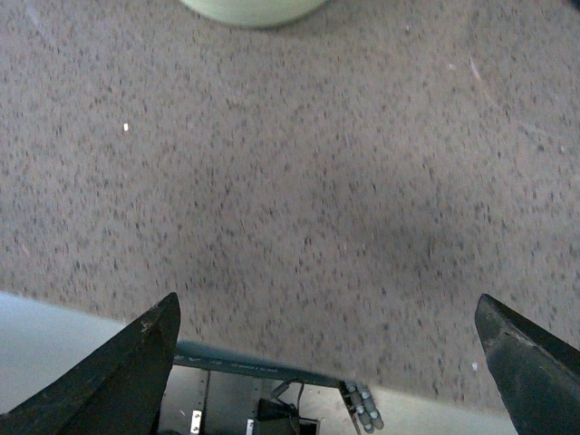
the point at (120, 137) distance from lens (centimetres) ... 21.5
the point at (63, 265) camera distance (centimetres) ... 20.4
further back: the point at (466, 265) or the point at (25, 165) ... point at (25, 165)
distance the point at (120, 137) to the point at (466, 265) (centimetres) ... 20.9
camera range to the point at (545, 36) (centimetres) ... 20.5
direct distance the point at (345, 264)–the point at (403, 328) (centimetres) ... 4.4
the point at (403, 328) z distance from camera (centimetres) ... 18.6
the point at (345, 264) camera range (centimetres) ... 19.3
